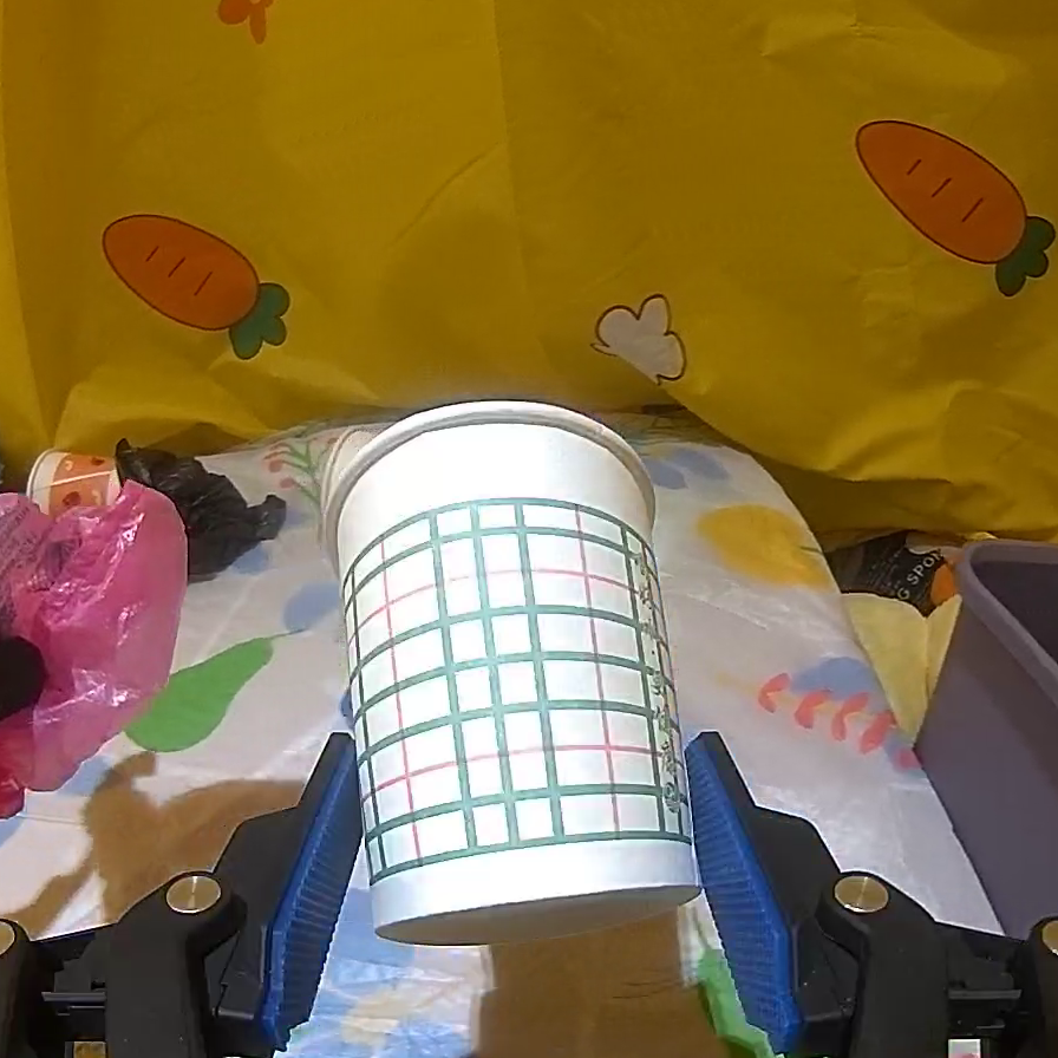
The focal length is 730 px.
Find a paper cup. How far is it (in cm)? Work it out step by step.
Pixel: (484, 534)
Endpoints: (350, 688), (667, 651)
Size in pixels = √((667 - 350)² + (688 - 651)²) = 319 px
Actual size ≈ 4.9 cm
Depth = focal length × actual size / size in pixels = 730 × 4.9 / 319 = 11.2 cm
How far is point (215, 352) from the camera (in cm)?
53.5
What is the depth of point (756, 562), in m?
0.36
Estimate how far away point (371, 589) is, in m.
0.11
